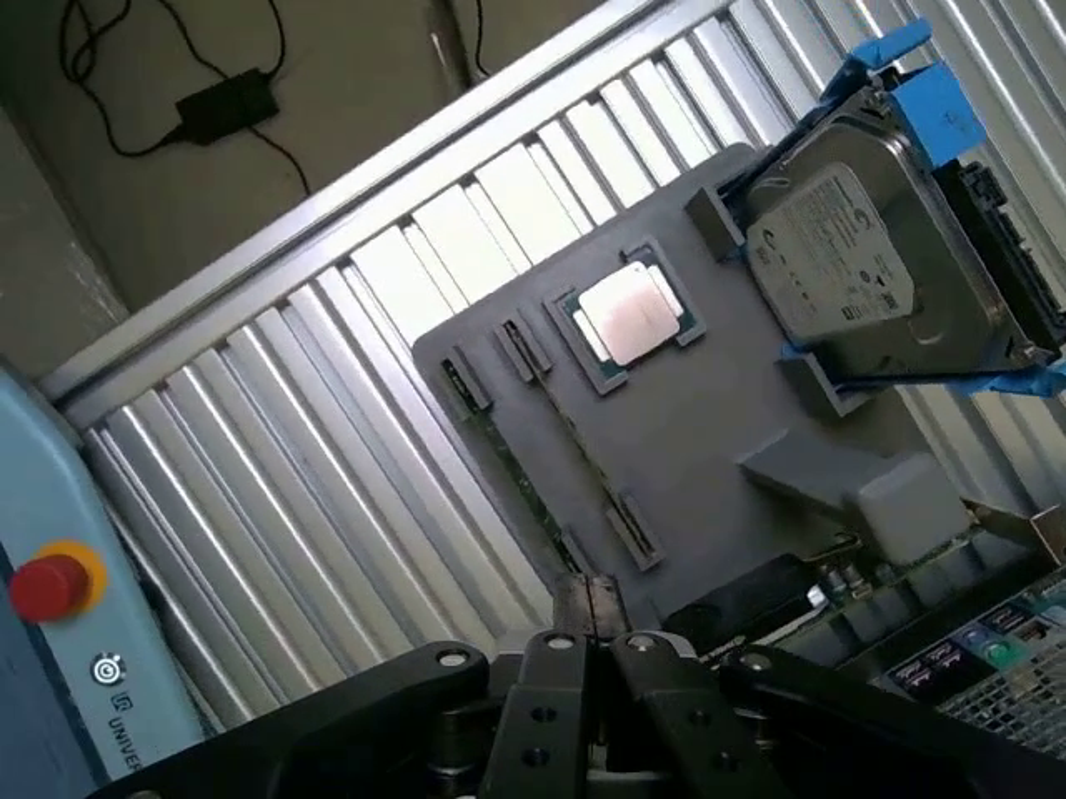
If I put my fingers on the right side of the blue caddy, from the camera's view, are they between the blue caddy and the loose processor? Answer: no
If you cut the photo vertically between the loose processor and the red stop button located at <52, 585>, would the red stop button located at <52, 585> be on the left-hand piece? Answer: yes
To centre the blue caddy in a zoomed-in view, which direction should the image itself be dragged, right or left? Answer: left
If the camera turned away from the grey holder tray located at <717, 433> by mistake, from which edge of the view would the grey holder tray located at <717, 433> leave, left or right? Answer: right
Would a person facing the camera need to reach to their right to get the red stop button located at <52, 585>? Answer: yes
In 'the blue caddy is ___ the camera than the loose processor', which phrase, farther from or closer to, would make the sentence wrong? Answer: farther from
